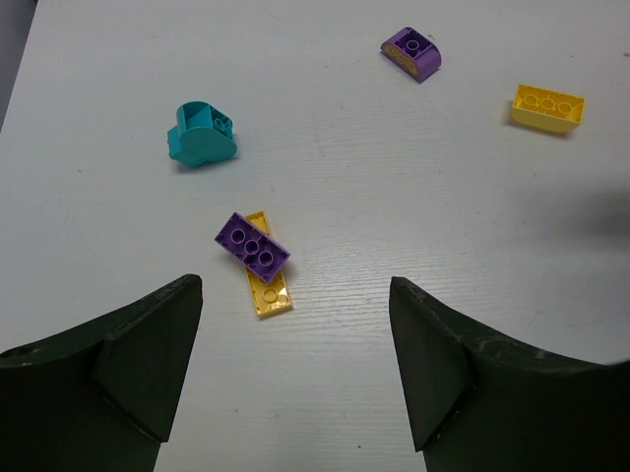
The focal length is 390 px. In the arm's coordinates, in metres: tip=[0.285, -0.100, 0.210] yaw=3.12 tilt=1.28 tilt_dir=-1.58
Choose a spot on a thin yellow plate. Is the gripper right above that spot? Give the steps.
Thin yellow plate: at (271, 292)
Spot straight below the gripper: (312, 347)
Error right in the image ≈ -0.036 m
Error up in the image ≈ 0.047 m
Image right, in the arm's axes = (cos(yaw), sin(yaw)) = (cos(3.12), sin(3.12)) = (-1.000, 0.022)
Image up, in the arm's axes = (-sin(yaw), cos(yaw)) = (-0.022, -1.000)
Move = error right × image right + error up × image up = -0.036 × (-1.000, 0.022) + 0.047 × (-0.022, -1.000) = (0.035, -0.048) m
Goal = tip + move = (0.285, -0.100) + (0.035, -0.048) = (0.320, -0.148) m
Length of the move = √(0.035² + (-0.048)²) = 0.059 m
Lined up (within 0.02 m)? 0.059 ≥ 0.02, so no
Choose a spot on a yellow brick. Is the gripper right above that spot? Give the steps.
Yellow brick: at (548, 107)
Spot straight below the gripper: (312, 347)
Error right in the image ≈ 0.236 m
Error up in the image ≈ 0.228 m
Image right, in the arm's axes = (cos(yaw), sin(yaw)) = (cos(3.12), sin(3.12)) = (-1.000, 0.022)
Image up, in the arm's axes = (-sin(yaw), cos(yaw)) = (-0.022, -1.000)
Move = error right × image right + error up × image up = 0.236 × (-1.000, 0.022) + 0.228 × (-0.022, -1.000) = (-0.241, -0.223) m
Goal = tip + move = (0.285, -0.100) + (-0.241, -0.223) = (0.044, -0.323) m
Length of the move = √((-0.241)² + (-0.223)²) = 0.328 m
Lined up (within 0.02 m)? 0.328 ≥ 0.02, so no
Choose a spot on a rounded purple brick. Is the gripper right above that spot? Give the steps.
Rounded purple brick: at (411, 50)
Spot straight below the gripper: (312, 347)
Error right in the image ≈ 0.107 m
Error up in the image ≈ 0.304 m
Image right, in the arm's axes = (cos(yaw), sin(yaw)) = (cos(3.12), sin(3.12)) = (-1.000, 0.022)
Image up, in the arm's axes = (-sin(yaw), cos(yaw)) = (-0.022, -1.000)
Move = error right × image right + error up × image up = 0.107 × (-1.000, 0.022) + 0.304 × (-0.022, -1.000) = (-0.114, -0.302) m
Goal = tip + move = (0.285, -0.100) + (-0.114, -0.302) = (0.171, -0.402) m
Length of the move = √((-0.114)² + (-0.302)²) = 0.323 m
Lined up (within 0.02 m)? 0.323 ≥ 0.02, so no
